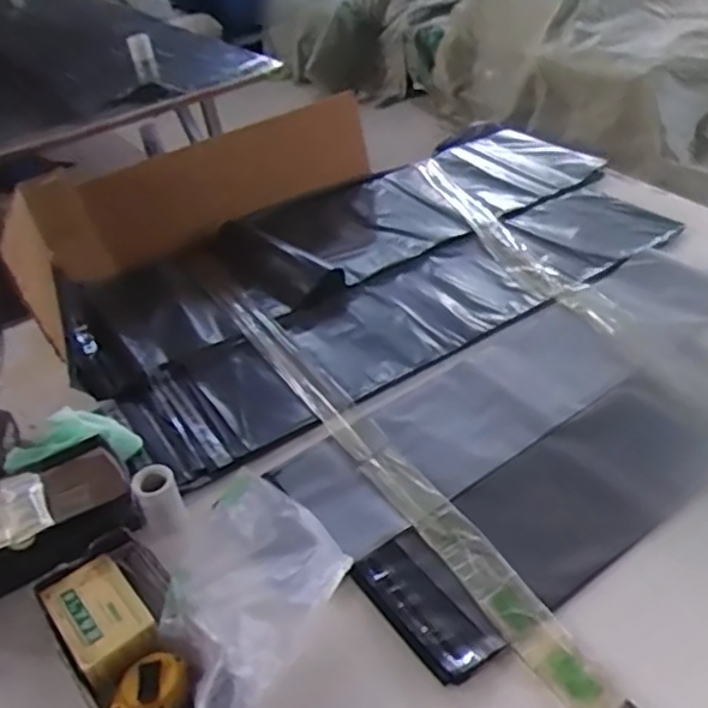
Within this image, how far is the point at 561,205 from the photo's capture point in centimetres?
121.7

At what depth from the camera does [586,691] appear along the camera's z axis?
1.972 ft

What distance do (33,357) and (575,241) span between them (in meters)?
0.818

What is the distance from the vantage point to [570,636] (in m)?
0.630

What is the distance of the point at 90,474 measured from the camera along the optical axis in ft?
2.727

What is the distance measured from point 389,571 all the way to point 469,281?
0.517 meters

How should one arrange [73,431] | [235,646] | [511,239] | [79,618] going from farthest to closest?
[511,239], [73,431], [79,618], [235,646]

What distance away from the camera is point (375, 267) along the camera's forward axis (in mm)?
1114

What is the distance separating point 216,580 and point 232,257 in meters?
0.593

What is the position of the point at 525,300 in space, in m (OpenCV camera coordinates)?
(0.241, -0.075, 1.033)

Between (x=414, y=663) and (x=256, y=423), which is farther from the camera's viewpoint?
(x=256, y=423)

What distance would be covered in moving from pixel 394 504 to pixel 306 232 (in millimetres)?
687

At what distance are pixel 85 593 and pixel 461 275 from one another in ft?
2.228

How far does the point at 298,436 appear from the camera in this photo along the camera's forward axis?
0.867 m

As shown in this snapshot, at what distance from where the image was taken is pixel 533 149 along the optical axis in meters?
1.382

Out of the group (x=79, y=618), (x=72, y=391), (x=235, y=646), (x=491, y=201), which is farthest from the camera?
(x=491, y=201)

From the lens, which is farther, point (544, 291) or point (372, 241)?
point (372, 241)

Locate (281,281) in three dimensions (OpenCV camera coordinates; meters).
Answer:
(-0.114, -0.114, 1.150)

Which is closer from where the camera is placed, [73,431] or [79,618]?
[79,618]

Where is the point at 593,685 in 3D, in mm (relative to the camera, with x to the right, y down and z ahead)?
(197, 274, 603)

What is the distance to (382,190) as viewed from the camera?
1.290m

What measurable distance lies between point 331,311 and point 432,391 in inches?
9.20

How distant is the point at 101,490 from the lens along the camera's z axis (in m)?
0.849
